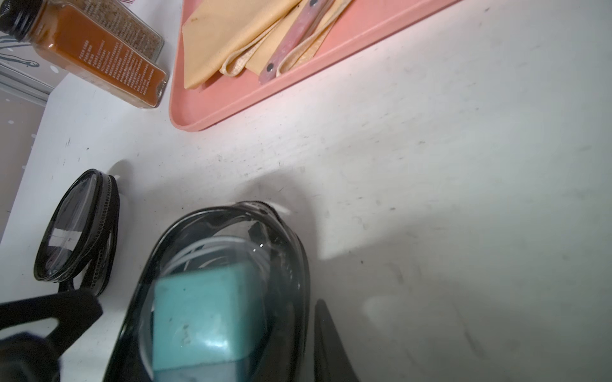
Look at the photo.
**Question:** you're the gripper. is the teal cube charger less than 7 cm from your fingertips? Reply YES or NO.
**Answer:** YES

